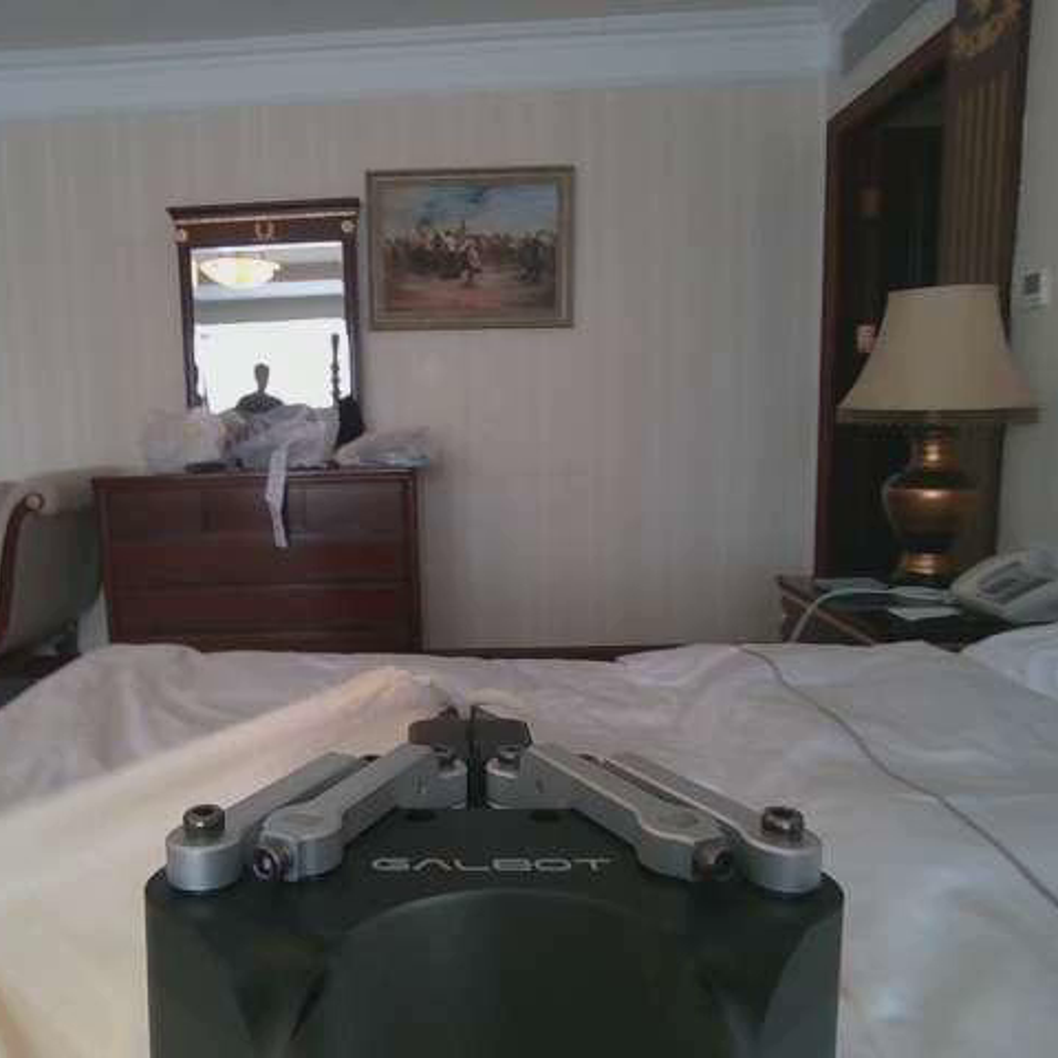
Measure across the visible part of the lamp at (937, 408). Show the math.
Actual size: about 58.3 cm
Edges: (888, 517), (992, 288)
Apparent size = sqrt((992 - 888)^2 + (517 - 288)^2) = 252 px
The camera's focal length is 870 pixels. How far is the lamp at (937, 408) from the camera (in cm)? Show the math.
Depth = focal length * actual size / apparent size = 870 * 58.3 / 252 = 201.3 cm
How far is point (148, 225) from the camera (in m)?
3.465
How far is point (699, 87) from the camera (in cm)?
328.7
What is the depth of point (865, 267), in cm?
321.4
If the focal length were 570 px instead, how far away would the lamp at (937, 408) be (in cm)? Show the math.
Depth = focal length * actual size / apparent size = 570 * 58.3 / 252 = 131.9 cm
